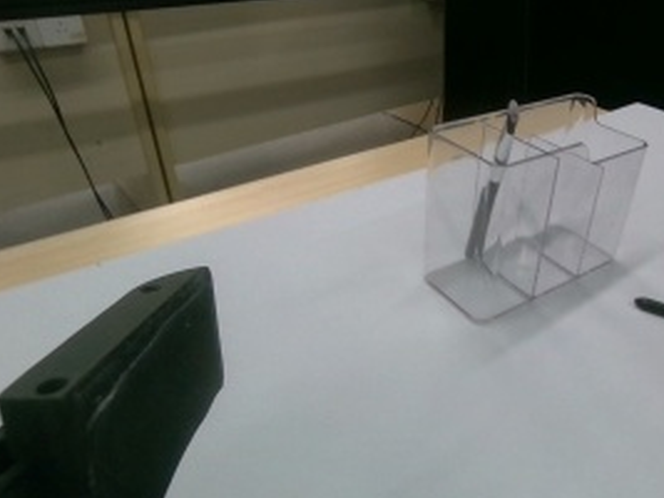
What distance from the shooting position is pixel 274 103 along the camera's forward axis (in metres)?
1.583

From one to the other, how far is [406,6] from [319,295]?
1536mm

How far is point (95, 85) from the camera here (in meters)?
1.321

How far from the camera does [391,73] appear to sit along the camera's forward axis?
5.677 ft

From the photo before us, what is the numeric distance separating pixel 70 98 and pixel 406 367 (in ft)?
4.126

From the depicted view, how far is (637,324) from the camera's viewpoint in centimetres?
29.4

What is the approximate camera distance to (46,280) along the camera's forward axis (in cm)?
36.9

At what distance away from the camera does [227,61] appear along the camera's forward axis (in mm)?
1458

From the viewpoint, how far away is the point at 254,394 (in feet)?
0.900

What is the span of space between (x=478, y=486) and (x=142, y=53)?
1.356 meters

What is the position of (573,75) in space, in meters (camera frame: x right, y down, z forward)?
(0.609, -0.439, 1.295)

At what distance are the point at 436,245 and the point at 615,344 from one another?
11.6cm

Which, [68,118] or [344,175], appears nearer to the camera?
[344,175]

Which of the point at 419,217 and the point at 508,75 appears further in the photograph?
the point at 508,75

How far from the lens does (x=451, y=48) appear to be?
137.1 cm

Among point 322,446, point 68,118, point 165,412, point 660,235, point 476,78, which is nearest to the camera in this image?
point 165,412

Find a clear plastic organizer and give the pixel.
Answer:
[530, 200]

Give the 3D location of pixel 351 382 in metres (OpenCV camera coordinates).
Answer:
(0.011, 0.068, 0.276)
